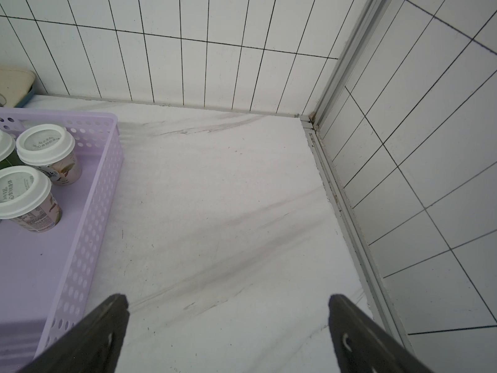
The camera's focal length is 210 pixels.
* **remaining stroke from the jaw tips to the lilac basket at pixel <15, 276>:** 5 inches.
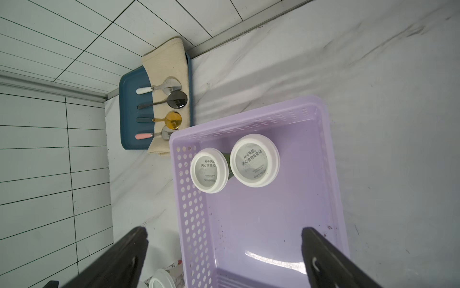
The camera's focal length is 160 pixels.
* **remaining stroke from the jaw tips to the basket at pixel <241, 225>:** 6 inches.
